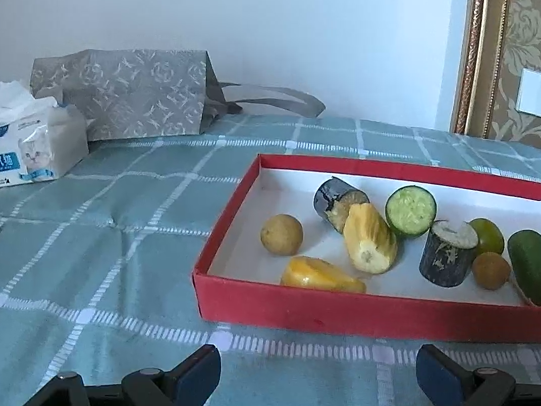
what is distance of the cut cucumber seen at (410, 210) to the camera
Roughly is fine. around 24 cm
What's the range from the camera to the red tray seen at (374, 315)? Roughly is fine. around 19 cm
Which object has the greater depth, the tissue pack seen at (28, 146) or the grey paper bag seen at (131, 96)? the grey paper bag
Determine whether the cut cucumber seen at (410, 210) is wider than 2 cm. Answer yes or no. yes
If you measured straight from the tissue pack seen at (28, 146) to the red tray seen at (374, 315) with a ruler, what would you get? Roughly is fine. around 42 cm
